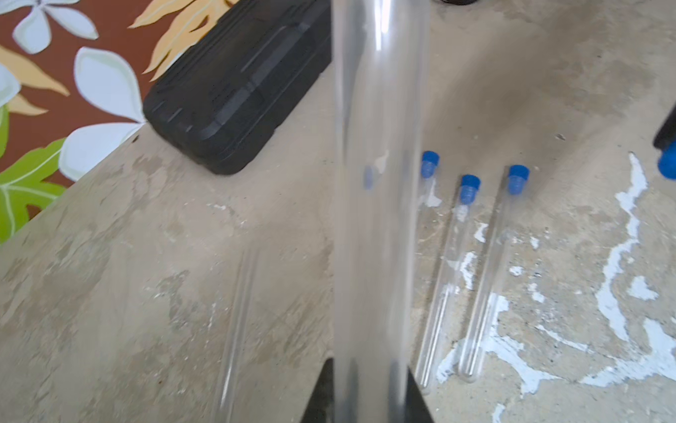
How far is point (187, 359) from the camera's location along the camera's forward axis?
0.300 metres

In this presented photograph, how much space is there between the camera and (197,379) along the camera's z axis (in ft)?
0.949

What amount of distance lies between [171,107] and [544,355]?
0.392 meters

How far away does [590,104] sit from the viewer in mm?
286

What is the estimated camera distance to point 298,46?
366 mm

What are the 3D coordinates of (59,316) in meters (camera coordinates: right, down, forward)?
(-0.277, 0.097, 0.367)

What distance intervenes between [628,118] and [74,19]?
0.585 meters

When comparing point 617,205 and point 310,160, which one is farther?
point 310,160

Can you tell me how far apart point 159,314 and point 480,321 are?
281 mm

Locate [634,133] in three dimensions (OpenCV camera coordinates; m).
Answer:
(0.252, -0.062, 0.261)

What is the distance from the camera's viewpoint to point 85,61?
1.400 feet

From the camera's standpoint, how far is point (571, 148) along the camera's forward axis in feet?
0.896

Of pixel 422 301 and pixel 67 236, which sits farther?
pixel 67 236

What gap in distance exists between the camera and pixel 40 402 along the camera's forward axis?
0.327 meters

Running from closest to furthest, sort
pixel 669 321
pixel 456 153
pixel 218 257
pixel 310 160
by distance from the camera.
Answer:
pixel 669 321
pixel 456 153
pixel 218 257
pixel 310 160

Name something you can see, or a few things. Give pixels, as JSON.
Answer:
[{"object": "held tube", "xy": [377, 102]}]

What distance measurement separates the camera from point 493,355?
0.747 ft

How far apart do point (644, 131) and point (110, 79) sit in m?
0.594
